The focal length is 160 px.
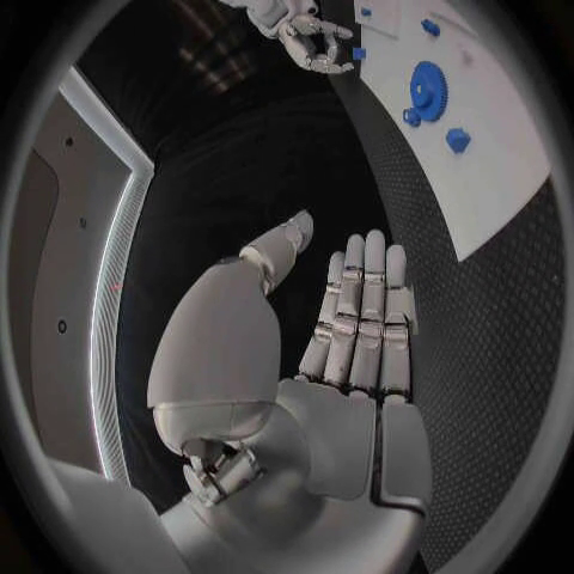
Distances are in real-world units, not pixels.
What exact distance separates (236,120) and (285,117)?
0.518 meters

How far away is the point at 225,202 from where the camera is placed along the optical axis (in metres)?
0.853

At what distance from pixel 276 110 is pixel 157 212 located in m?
1.206

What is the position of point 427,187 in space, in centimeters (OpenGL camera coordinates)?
(19.3, 11.3, -16.3)

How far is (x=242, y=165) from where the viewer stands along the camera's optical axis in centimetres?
88.2

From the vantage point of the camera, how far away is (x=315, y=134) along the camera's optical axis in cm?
74.8

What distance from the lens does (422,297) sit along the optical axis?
203 mm

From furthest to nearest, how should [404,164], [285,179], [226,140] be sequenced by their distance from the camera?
[226,140], [285,179], [404,164]

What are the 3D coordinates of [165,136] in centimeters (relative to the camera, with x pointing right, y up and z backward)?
(-127.9, 124.6, -110.8)

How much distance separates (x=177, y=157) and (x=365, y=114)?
181.5 cm

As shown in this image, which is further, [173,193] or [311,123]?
[173,193]

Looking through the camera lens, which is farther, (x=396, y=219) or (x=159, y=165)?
(x=159, y=165)

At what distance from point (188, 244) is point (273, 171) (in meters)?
0.610

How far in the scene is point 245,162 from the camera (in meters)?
0.876

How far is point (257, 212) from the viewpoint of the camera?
75.2 cm

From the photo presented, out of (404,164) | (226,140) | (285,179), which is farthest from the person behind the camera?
(226,140)

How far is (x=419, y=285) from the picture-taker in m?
0.209

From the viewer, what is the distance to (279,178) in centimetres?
75.1

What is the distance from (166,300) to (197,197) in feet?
1.924

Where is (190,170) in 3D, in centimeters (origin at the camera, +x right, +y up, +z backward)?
(-83.1, 79.0, -108.9)

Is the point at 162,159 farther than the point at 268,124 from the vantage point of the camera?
Yes

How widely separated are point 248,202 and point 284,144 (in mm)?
356

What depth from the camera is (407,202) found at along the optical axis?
0.213 metres
